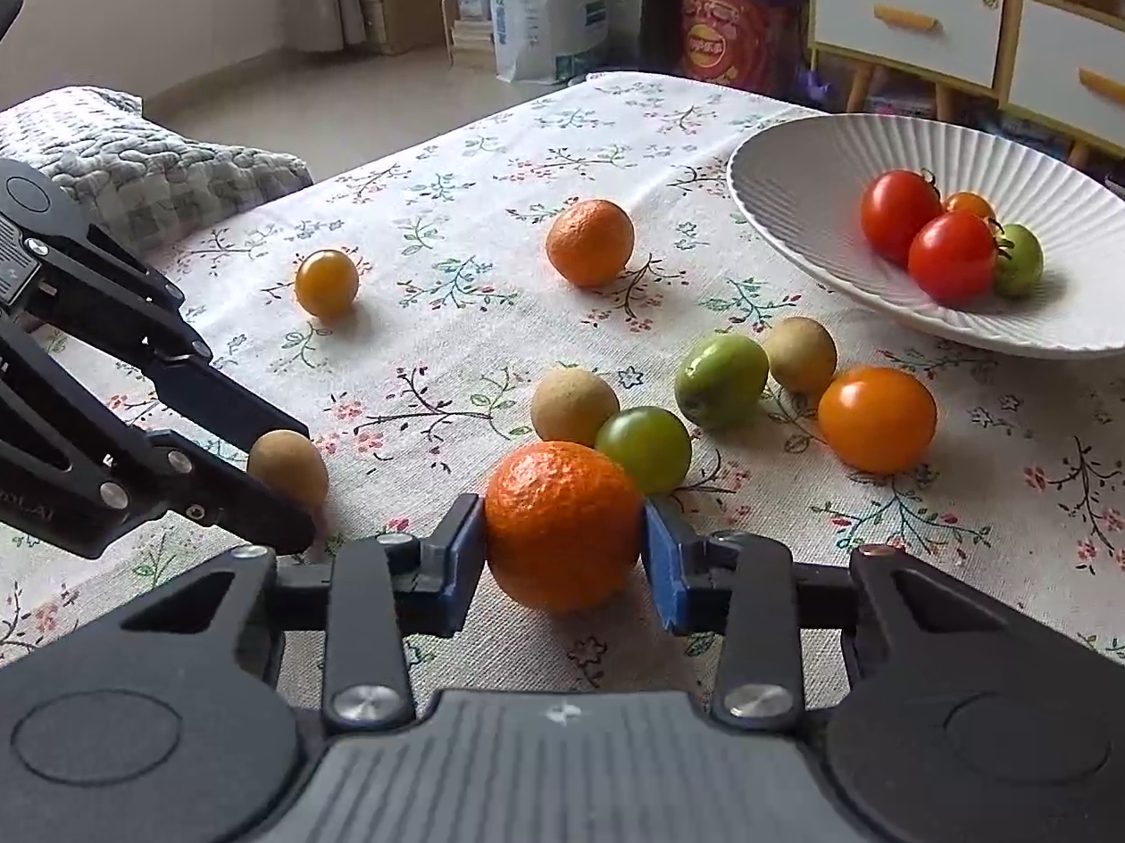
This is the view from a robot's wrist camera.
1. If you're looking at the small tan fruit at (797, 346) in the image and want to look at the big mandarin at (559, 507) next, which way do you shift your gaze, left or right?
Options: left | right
left
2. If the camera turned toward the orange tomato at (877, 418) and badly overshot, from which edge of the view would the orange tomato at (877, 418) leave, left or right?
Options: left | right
left
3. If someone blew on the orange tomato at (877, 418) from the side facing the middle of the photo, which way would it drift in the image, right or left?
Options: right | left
right
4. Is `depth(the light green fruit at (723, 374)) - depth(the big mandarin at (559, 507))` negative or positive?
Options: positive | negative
positive
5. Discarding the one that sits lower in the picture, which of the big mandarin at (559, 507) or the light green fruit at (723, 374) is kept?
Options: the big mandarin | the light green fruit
the light green fruit
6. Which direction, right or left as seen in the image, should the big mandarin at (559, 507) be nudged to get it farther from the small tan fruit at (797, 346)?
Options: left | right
left
